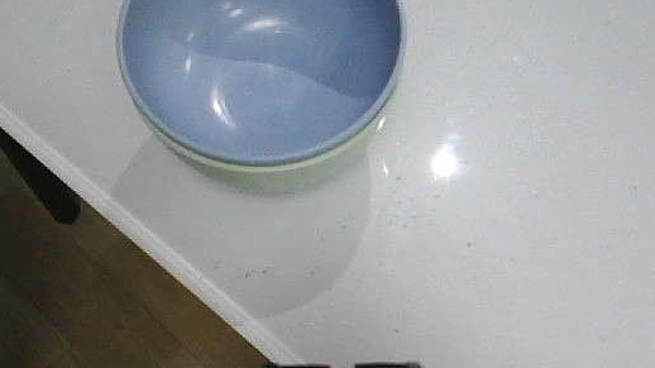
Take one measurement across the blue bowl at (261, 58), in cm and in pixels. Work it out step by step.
True size ≈ 13.1 cm
Opposite edges: (119, 60), (400, 60)
Apparent size = 400 − 119 = 281 px
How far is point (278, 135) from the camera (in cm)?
34.8
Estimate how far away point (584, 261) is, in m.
0.327
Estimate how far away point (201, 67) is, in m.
0.350
